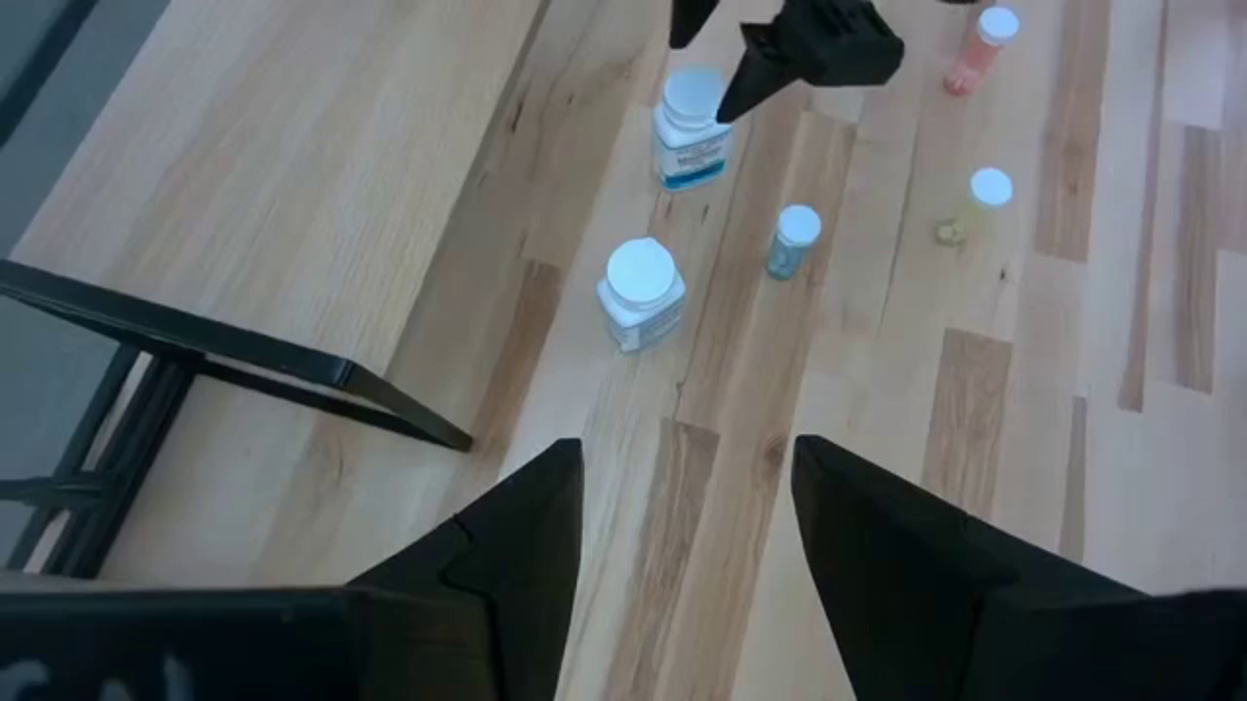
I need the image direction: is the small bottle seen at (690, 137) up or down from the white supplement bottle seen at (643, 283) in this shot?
Up
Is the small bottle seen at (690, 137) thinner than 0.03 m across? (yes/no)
No
